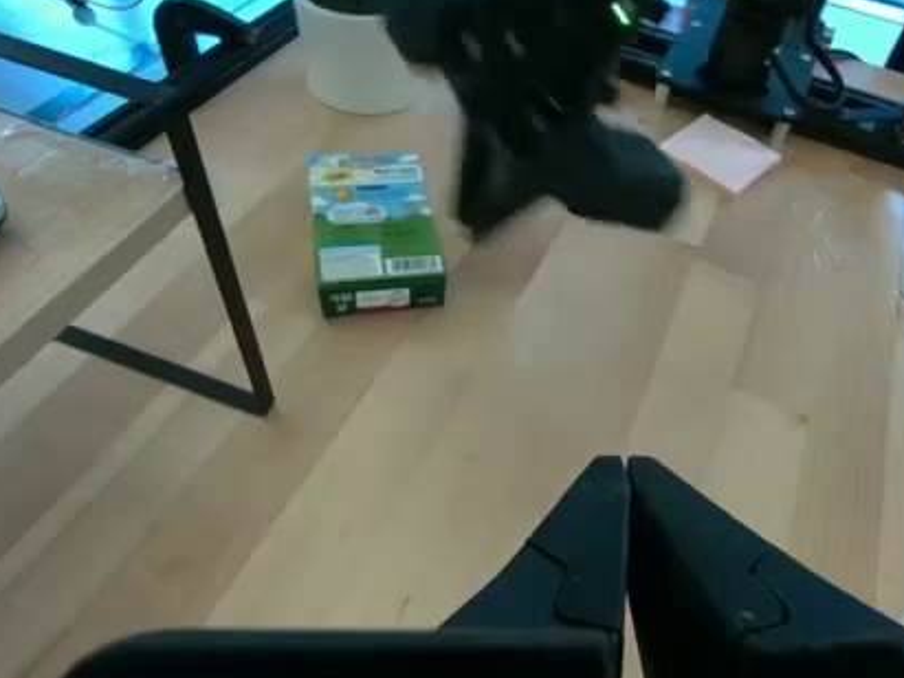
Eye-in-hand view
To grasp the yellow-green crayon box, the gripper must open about 7 centimeters.
